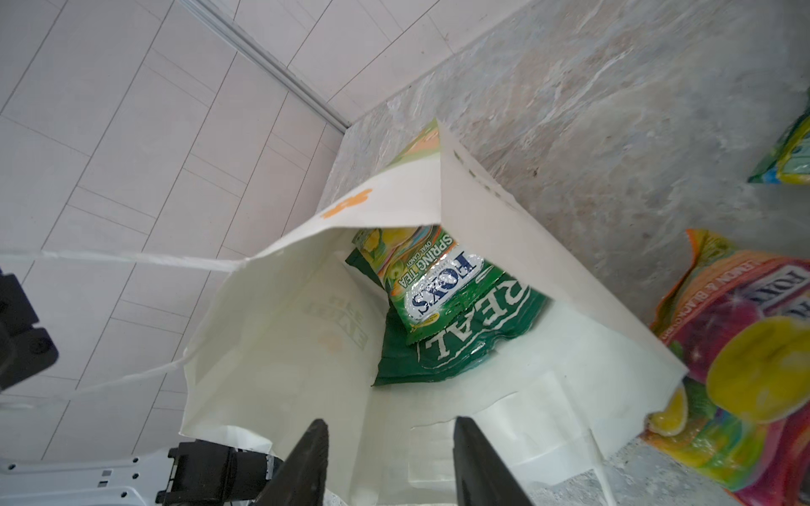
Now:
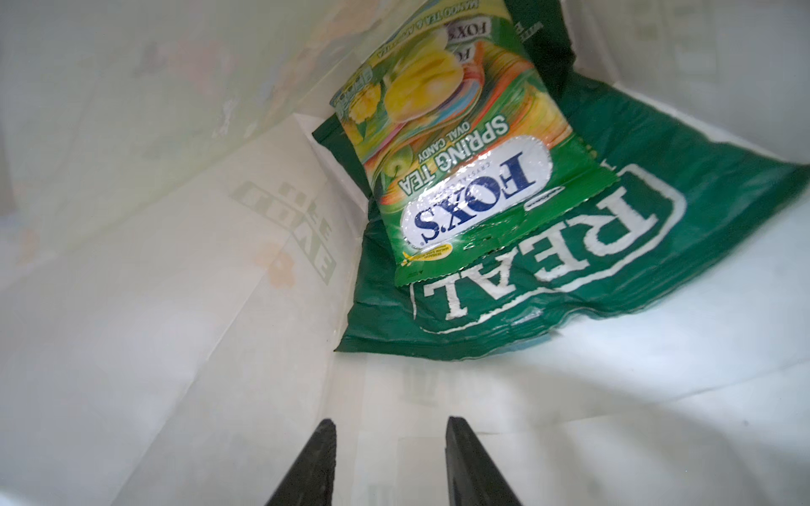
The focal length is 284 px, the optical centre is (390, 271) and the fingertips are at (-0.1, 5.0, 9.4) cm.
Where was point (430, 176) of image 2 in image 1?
[415, 274]
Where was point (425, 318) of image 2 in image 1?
[425, 360]
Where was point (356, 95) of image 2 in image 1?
[366, 236]
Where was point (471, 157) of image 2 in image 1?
[436, 259]
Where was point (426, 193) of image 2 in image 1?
[415, 285]
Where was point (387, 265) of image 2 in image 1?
[401, 333]
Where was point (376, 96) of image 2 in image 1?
[377, 236]
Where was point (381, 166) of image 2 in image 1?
[386, 274]
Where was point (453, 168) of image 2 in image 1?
[427, 267]
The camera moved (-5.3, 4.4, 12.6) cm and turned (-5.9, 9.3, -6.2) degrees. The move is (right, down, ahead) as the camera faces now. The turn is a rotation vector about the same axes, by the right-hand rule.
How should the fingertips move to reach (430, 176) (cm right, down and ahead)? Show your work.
In image 1: (415, 274)
Lens distortion: small, but non-square pixels can throw off triangulation
Estimated depth ~ 18.7 cm
Right of the camera ~ 2.6 cm
Down from the camera ~ -5.9 cm
Offset = (right, down, depth) - fingertips = (2.6, -5.9, 18.7) - (-0.1, 5.0, 9.4) = (2.7, -10.9, 9.3) cm
Between the fingers? no
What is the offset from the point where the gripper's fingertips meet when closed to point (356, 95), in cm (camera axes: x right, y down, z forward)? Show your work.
In image 1: (366, 236)
Lens distortion: small
Corrected for the turn = (366, 236) rotated by (5.9, -9.3, 6.2) degrees = (323, 199)
Disparity in y = 199 - 95 = 104 px
Pixels from centre = 199 - 271 = -72 px
Depth = (focal length * move down - pixels from centre * move ahead) / disparity = (284 * 4.4 - (-72) * 12.6) / 104 = (1249.6 - (-907.2)) / 104 = 2156.8 / 104 = 20.7 cm
Right of the camera ~ -2.5 cm
Down from the camera ~ -12.1 cm
Offset = (right, down, depth) - fingertips = (-2.5, -12.1, 20.7) - (-0.1, 5.0, 9.4) = (-2.4, -17.1, 11.3) cm
Between the fingers? no
